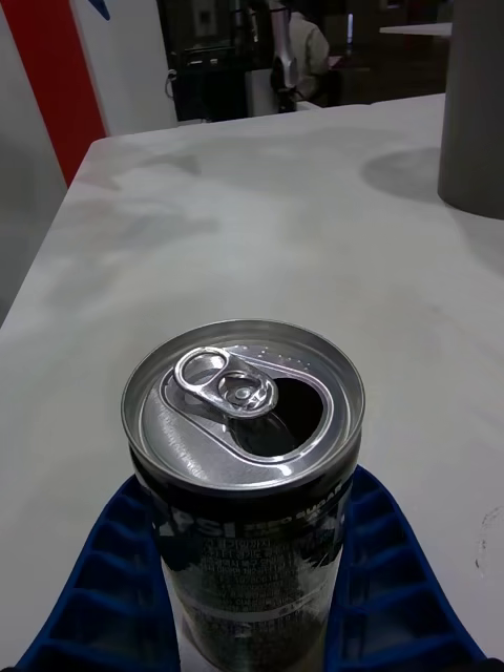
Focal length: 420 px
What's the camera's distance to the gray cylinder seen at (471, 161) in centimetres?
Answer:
38.3
